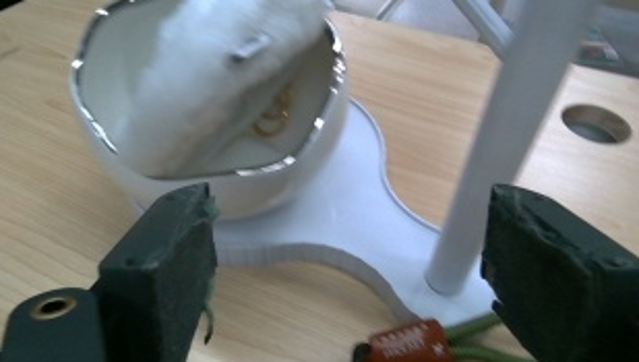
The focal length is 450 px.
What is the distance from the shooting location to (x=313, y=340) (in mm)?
213

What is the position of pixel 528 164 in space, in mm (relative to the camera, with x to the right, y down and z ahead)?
(142, -11, 307)

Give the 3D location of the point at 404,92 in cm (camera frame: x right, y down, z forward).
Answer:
(6.8, -7.1, 36.4)

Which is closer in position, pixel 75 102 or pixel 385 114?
pixel 75 102

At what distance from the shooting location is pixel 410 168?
11.80 inches

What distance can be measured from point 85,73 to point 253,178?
0.10 metres

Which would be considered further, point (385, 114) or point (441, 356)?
point (385, 114)

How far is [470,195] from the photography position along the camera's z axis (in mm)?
177

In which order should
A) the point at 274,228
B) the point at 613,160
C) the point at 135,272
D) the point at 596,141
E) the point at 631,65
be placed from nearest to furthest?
1. the point at 135,272
2. the point at 274,228
3. the point at 613,160
4. the point at 596,141
5. the point at 631,65

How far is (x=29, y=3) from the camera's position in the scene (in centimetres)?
46.0

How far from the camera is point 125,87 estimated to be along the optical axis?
247 millimetres

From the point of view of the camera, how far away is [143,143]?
0.17m

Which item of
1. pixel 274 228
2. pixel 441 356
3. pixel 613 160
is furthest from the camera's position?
pixel 613 160

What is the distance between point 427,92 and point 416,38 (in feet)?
0.29

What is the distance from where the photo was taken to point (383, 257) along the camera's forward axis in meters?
0.23

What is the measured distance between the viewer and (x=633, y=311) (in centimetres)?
6.7

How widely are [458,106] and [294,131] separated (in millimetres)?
146

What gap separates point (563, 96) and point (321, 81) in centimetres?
23.2

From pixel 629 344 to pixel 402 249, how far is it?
17.0 cm

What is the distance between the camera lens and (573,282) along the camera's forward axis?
70 millimetres

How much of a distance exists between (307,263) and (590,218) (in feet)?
0.57

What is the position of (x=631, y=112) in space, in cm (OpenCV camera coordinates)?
(24.4, -5.3, 35.3)
